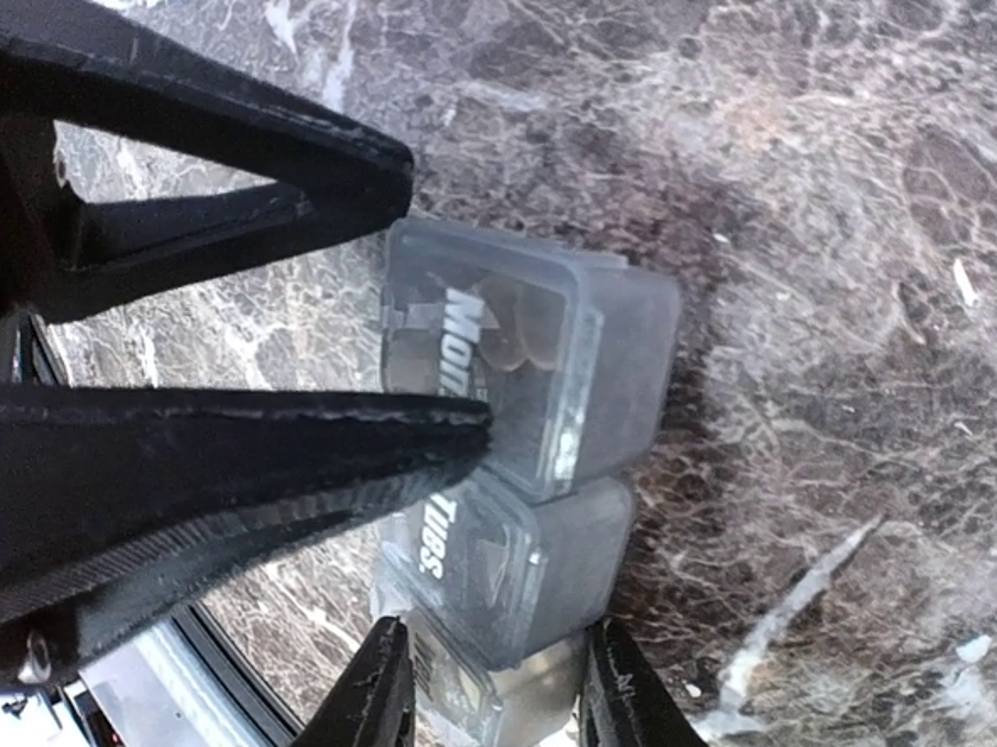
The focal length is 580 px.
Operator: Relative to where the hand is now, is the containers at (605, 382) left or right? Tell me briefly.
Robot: To center on the containers at (605, 382), the arm must translate right.
